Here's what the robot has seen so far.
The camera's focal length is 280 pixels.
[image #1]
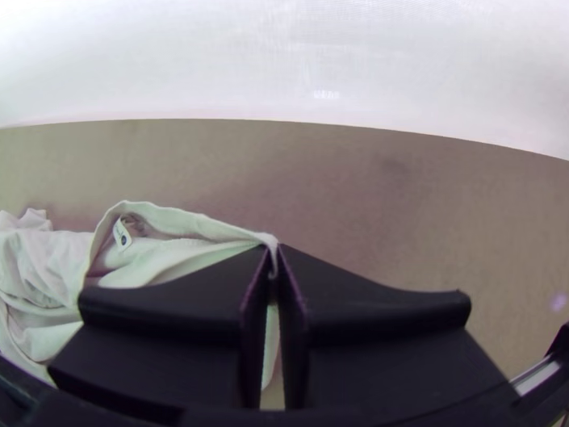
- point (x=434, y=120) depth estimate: 0.26 metres.
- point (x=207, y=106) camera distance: 0.29 metres.
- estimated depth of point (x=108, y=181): 0.27 metres.
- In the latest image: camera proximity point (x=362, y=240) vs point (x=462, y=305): Point (x=462, y=305).
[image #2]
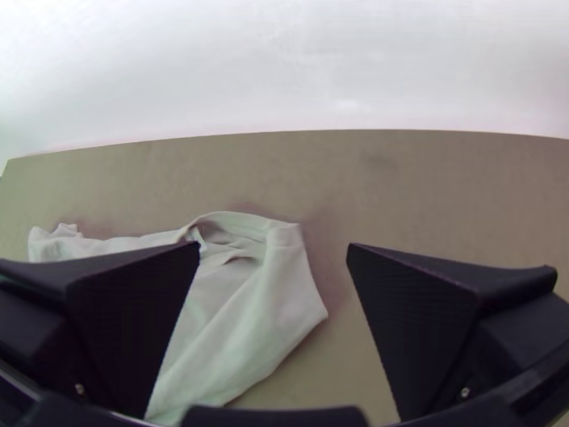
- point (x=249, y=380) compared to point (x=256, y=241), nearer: Point (x=249, y=380).
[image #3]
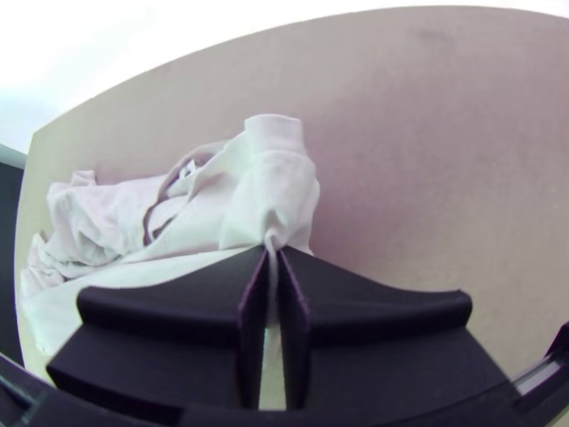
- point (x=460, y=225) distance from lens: 0.15 metres.
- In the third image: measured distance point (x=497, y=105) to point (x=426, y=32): 0.09 metres.
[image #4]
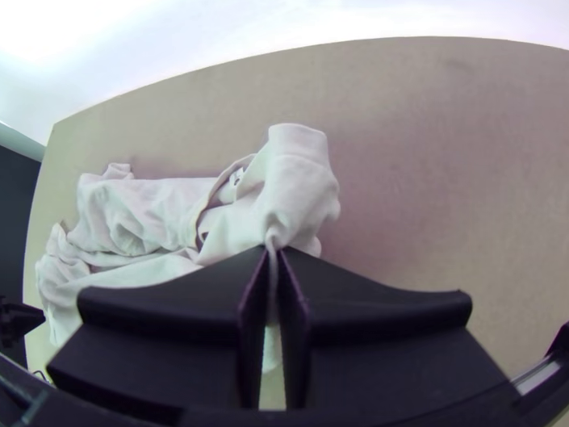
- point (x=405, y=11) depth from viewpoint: 0.22 metres.
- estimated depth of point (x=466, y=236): 0.18 metres.
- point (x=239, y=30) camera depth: 0.28 metres.
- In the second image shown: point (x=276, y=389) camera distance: 0.22 metres.
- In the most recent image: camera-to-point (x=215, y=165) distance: 0.28 metres.
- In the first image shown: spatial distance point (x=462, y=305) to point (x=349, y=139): 0.24 metres.
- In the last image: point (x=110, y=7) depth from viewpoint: 0.23 metres.
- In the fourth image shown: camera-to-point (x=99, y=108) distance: 0.43 metres.
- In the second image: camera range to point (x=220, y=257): 0.26 metres.
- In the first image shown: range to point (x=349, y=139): 0.26 metres.
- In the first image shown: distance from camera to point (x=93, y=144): 0.29 metres.
